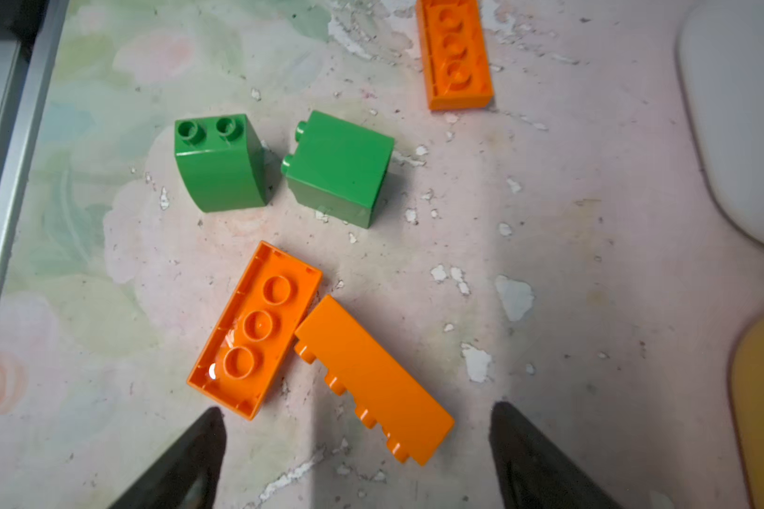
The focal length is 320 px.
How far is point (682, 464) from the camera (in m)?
0.140
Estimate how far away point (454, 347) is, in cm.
14.9
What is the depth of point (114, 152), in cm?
16.7
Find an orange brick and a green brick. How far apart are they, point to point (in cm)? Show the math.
Orange brick: at (394, 402), depth ≈ 11.5 cm
Green brick: at (334, 171), depth ≈ 13.3 cm
Difference across the image ≈ 8.4 cm
Depth difference = 13.3 − 11.5 = 1.8 cm
Distance = √(difference across the image² + depth difference²) = √(8.4² + 1.8²) = 8.6 cm
